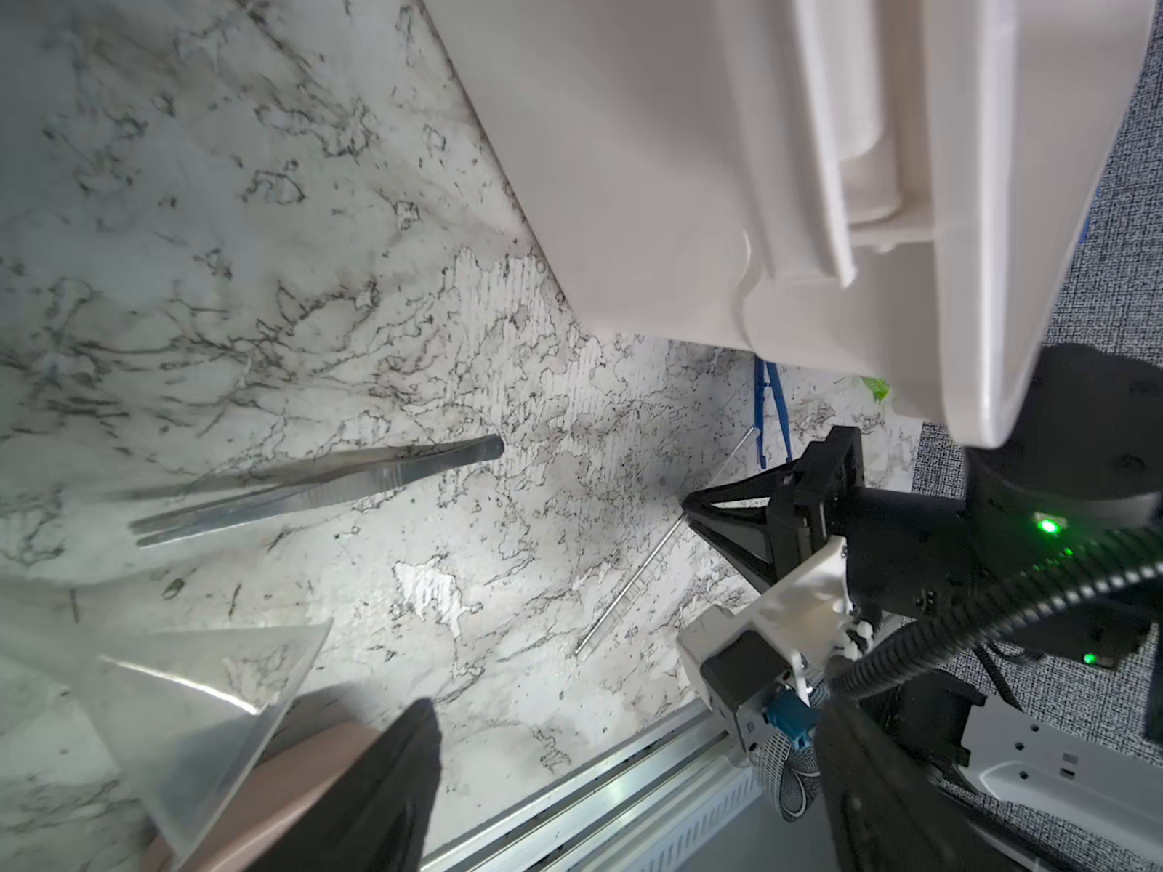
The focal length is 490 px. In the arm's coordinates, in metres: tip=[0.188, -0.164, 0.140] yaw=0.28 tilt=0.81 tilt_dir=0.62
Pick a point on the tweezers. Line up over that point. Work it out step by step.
Tweezers: pixel (316, 487)
Going straight down, the gripper lands at: (373, 533)
Gap right in the picture ≈ -0.017 m
Gap up in the picture ≈ 0.021 m
Picture right, in the arm's axes = (cos(yaw), sin(yaw)) = (cos(0.28), sin(0.28)) = (0.961, 0.276)
Picture up, in the arm's axes = (-sin(yaw), cos(yaw)) = (-0.276, 0.961)
Move = gap right * picture right + gap up * picture up = -0.017 * (0.961, 0.276) + 0.021 * (-0.276, 0.961) = (-0.022, 0.015) m
New position = tip + move = (0.188, -0.164) + (-0.022, 0.015) = (0.166, -0.149) m
Length of the move = sqrt((-0.022)^2 + 0.015^2) = 0.027 m
Lined up before moving (within 0.02 m)? 0.027 >= 0.02, so no
